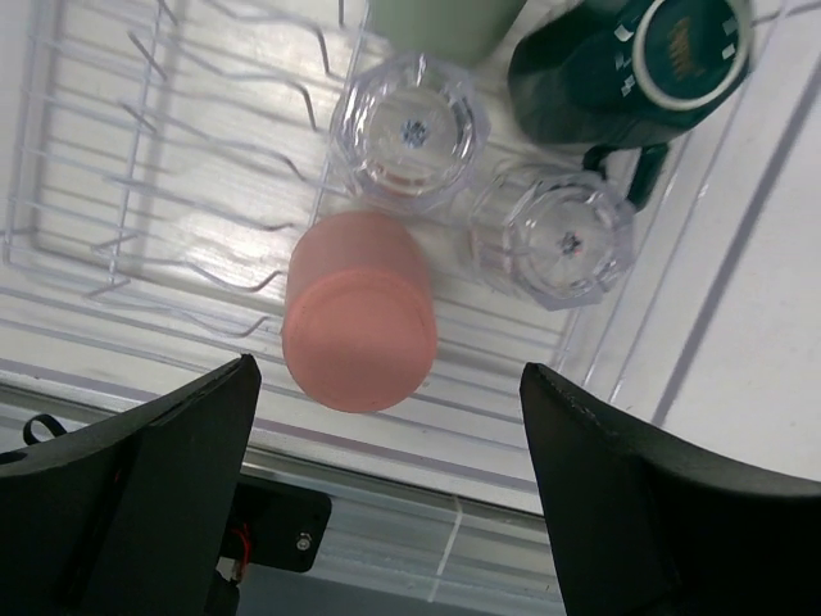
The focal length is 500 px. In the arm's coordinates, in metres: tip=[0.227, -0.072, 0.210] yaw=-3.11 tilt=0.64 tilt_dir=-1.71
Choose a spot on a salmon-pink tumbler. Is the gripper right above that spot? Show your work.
Salmon-pink tumbler: at (359, 312)
Spot straight below the gripper: (380, 329)
Gap right in the image ≈ -0.008 m
Gap up in the image ≈ 0.006 m
Image right, in the arm's axes = (cos(yaw), sin(yaw)) = (cos(-3.11), sin(-3.11)) = (-1.000, -0.032)
Image up, in the arm's axes = (-sin(yaw), cos(yaw)) = (0.032, -1.000)
Move = gap right × image right + gap up × image up = -0.008 × (-1.000, -0.032) + 0.006 × (0.032, -1.000) = (0.008, -0.006) m
New position = tip + move = (0.227, -0.072) + (0.008, -0.006) = (0.235, -0.078) m
Distance to move = √(0.008² + (-0.006)²) = 0.010 m
Lined up (within 0.02 m)? 0.010 < 0.02, so yes
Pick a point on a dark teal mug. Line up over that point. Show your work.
Dark teal mug: at (629, 64)
Spot straight below the gripper: (380, 329)
Gap right in the image ≈ 0.100 m
Gap up in the image ≈ 0.100 m
Image right, in the arm's axes = (cos(yaw), sin(yaw)) = (cos(-3.11), sin(-3.11)) = (-1.000, -0.032)
Image up, in the arm's axes = (-sin(yaw), cos(yaw)) = (0.032, -1.000)
Move = gap right × image right + gap up × image up = 0.100 × (-1.000, -0.032) + 0.100 × (0.032, -1.000) = (-0.097, -0.103) m
New position = tip + move = (0.227, -0.072) + (-0.097, -0.103) = (0.130, -0.175) m
Distance to move = √((-0.097)² + (-0.103)²) = 0.141 m
Lined up before the move (within 0.02 m)? 0.141 ≥ 0.02, so no
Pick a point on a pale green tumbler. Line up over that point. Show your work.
Pale green tumbler: at (441, 19)
Spot straight below the gripper: (380, 329)
Gap right in the image ≈ 0.032 m
Gap up in the image ≈ 0.125 m
Image right, in the arm's axes = (cos(yaw), sin(yaw)) = (cos(-3.11), sin(-3.11)) = (-1.000, -0.032)
Image up, in the arm's axes = (-sin(yaw), cos(yaw)) = (0.032, -1.000)
Move = gap right × image right + gap up × image up = 0.032 × (-1.000, -0.032) + 0.125 × (0.032, -1.000) = (-0.028, -0.126) m
New position = tip + move = (0.227, -0.072) + (-0.028, -0.126) = (0.199, -0.198) m
Distance to move = √((-0.028)² + (-0.126)²) = 0.129 m
Lined up before the move (within 0.02 m)? 0.129 ≥ 0.02, so no
